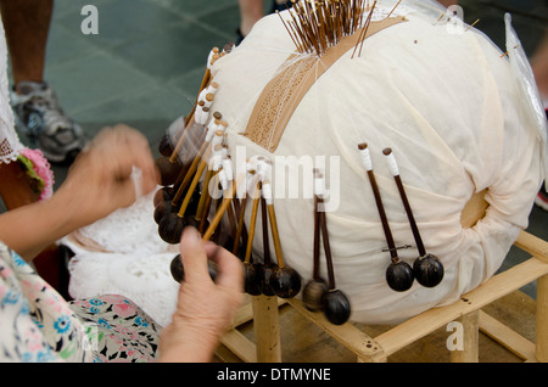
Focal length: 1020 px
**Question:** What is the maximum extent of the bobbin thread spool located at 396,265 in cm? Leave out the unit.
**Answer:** 16.0

